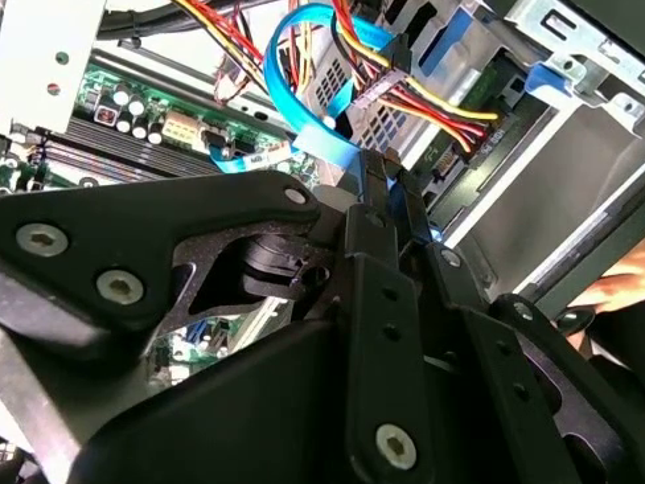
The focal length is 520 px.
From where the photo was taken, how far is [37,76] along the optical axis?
141 mm

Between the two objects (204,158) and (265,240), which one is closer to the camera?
(265,240)

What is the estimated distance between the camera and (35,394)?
0.068 metres

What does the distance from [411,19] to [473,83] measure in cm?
6.7

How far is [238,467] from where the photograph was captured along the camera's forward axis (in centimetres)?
6.2

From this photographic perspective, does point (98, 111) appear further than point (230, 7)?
Yes

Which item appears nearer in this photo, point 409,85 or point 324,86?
point 409,85

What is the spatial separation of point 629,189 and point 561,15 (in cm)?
8.9

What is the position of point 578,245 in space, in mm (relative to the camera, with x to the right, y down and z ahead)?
(110, 1, 220)

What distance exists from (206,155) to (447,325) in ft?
0.838

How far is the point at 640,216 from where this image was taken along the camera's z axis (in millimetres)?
206

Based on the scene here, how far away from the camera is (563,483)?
70 millimetres

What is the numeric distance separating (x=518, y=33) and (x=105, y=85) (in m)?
0.222

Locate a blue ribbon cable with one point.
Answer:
(316, 130)

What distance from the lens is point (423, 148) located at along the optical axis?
0.197 m

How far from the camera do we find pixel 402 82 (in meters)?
0.160

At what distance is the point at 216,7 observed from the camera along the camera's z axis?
0.233 meters

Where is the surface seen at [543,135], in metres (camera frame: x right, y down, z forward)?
(0.084, -0.041, 0.194)
